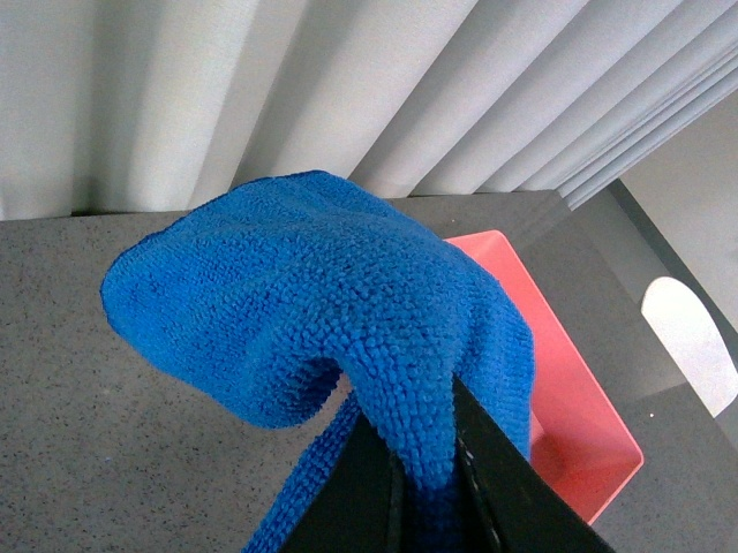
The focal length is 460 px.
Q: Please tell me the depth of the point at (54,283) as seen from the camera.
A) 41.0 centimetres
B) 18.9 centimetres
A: A
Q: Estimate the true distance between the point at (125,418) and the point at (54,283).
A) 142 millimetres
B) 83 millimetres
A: A
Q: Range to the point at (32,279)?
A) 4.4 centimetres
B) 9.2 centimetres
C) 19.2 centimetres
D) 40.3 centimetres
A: D
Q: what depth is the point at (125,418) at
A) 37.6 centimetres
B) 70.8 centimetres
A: A
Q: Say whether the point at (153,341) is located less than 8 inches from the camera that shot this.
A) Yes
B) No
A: A
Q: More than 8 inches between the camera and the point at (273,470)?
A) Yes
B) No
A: A
